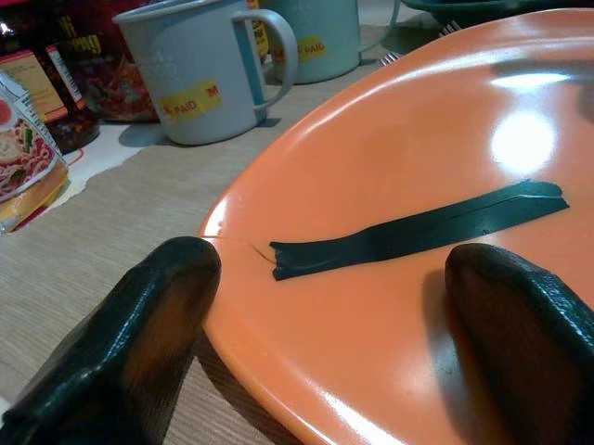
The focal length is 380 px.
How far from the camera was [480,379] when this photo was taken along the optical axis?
0.083 metres

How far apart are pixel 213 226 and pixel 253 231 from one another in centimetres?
1.4

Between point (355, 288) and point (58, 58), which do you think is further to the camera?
point (58, 58)

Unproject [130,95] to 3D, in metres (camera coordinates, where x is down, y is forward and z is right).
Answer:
(-0.104, 0.306, -0.140)

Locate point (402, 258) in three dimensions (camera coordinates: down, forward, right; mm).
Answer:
(11, 120, 32)

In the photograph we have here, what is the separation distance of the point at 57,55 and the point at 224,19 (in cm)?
15.3

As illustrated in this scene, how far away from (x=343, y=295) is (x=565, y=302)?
2.31 inches

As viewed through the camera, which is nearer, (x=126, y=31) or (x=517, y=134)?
(x=517, y=134)

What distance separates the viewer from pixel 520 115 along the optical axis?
0.153 meters

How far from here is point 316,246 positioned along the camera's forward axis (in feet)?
0.423

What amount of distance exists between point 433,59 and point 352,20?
13.2 cm

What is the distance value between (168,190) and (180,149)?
0.177 feet

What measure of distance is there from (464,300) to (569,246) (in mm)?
43

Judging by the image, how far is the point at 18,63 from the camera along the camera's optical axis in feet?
0.848

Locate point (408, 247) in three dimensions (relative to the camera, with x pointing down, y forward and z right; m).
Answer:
(0.008, 0.120, 0.034)

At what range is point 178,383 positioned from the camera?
0.268ft

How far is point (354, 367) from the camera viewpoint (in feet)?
0.297

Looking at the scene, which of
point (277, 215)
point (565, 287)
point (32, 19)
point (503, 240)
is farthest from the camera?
point (32, 19)

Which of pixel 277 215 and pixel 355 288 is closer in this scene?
pixel 355 288

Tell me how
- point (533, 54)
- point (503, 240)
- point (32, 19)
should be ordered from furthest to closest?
point (32, 19)
point (533, 54)
point (503, 240)

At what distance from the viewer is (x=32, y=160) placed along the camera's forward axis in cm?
21.7

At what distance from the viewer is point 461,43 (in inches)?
7.60

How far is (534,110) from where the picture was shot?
0.153 m
